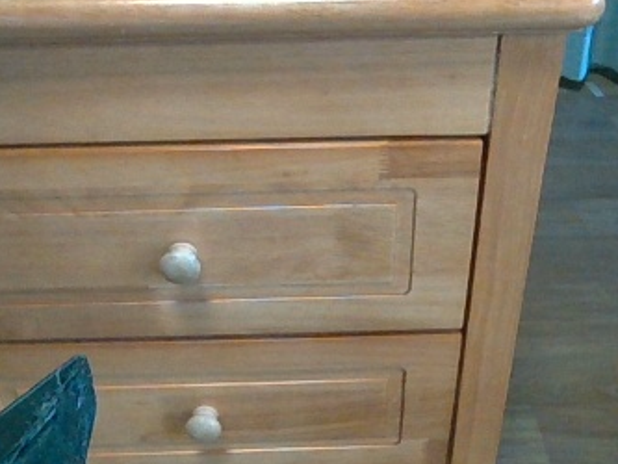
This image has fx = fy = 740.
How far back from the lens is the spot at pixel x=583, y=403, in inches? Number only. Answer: 31.1
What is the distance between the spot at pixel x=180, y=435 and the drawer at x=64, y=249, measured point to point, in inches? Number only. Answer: 7.2
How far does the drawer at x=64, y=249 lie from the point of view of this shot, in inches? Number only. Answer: 18.4
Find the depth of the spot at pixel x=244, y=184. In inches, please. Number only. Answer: 17.5
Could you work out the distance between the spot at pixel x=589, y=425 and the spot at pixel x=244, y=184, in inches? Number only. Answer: 20.2
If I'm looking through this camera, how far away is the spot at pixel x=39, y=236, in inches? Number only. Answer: 18.2
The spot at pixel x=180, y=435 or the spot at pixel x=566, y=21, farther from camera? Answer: spot at pixel x=180, y=435
